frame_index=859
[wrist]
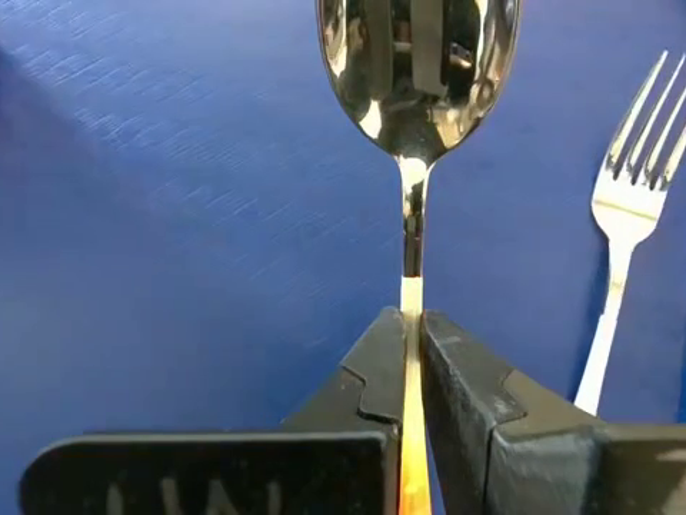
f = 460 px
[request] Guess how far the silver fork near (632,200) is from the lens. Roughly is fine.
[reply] 7 in.
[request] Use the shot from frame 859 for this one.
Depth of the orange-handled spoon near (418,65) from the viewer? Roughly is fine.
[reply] 4 in.
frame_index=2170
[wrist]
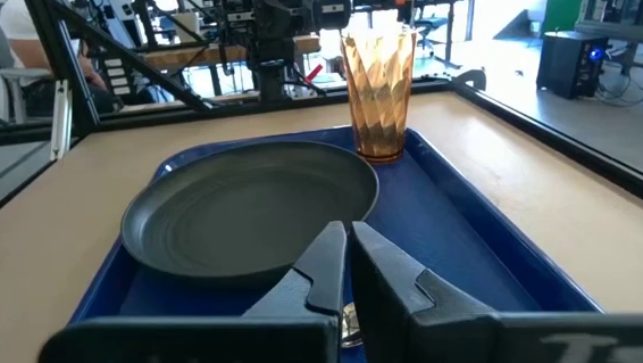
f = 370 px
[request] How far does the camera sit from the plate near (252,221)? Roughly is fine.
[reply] 15 in.
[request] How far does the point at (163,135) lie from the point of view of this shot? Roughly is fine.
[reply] 28 in.
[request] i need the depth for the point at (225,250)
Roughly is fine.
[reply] 14 in.
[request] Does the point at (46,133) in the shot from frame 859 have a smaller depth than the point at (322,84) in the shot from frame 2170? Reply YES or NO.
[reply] YES.
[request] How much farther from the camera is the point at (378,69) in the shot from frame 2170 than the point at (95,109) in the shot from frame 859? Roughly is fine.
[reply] 10 in.
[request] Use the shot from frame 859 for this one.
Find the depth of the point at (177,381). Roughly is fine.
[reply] 7 in.
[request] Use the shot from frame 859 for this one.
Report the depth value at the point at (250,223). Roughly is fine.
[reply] 7 in.
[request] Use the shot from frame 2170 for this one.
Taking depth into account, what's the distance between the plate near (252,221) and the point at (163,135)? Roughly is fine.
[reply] 16 in.
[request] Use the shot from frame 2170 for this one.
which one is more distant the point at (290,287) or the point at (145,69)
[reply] The point at (145,69).
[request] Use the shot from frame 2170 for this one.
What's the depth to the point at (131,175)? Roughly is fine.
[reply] 22 in.
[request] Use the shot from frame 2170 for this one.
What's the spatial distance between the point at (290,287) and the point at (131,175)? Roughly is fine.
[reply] 22 in.
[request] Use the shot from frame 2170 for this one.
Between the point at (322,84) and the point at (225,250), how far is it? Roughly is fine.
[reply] 24 in.
